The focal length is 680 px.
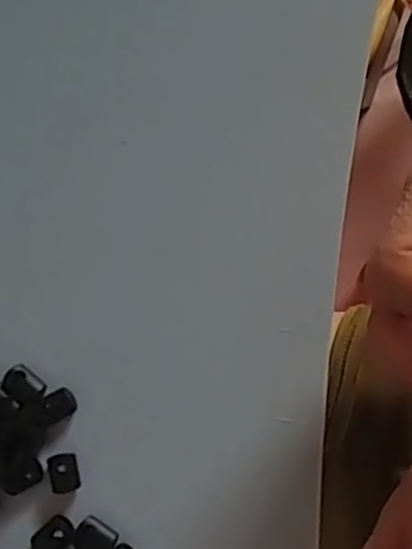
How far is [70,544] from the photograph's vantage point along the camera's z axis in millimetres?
253

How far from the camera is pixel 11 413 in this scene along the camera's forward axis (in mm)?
265

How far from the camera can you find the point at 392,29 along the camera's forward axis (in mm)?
909

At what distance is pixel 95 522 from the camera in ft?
0.842

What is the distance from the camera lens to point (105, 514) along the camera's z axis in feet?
0.846

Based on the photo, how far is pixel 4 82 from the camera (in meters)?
0.314

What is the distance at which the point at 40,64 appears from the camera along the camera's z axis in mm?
315

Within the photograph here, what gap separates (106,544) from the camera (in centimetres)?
25.4

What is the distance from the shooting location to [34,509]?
0.260 metres

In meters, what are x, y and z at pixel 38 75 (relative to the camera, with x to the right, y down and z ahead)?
(-0.073, -0.087, 0.315)
